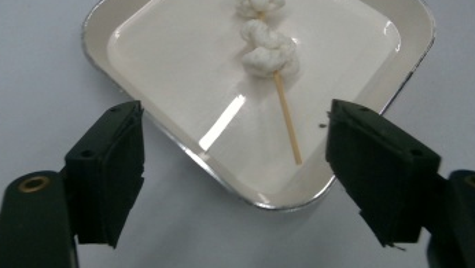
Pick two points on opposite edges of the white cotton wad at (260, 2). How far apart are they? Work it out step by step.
True size ≈ 2.9 cm
Edge pixels: (236, 2), (284, 2)
Size in the image = 284 - 236 = 48 px
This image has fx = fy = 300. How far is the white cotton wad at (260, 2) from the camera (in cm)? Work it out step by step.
Distance from the camera = focal length × true size / size in the image = 300 × 2.9 / 48 = 18.1 cm
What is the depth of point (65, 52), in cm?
17.5
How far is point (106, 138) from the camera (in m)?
0.07
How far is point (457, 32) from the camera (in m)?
0.18
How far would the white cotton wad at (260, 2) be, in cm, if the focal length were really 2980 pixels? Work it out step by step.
Distance from the camera = focal length × true size / size in the image = 2980 × 2.9 / 48 = 180.0 cm
